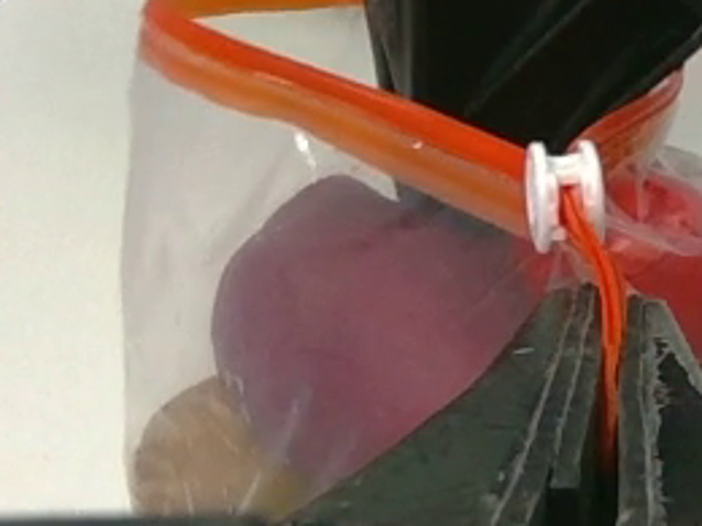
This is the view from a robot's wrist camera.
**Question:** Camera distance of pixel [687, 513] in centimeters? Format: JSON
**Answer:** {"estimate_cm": 7.9}

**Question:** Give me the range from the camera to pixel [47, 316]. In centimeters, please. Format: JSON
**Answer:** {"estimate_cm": 56.9}

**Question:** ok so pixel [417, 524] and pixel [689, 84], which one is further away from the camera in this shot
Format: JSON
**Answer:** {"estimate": "pixel [689, 84]"}

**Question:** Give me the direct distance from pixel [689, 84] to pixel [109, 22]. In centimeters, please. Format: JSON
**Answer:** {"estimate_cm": 34.7}

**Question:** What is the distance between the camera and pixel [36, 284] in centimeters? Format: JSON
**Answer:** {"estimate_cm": 58.6}

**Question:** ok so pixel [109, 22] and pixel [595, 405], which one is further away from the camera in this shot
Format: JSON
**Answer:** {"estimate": "pixel [109, 22]"}

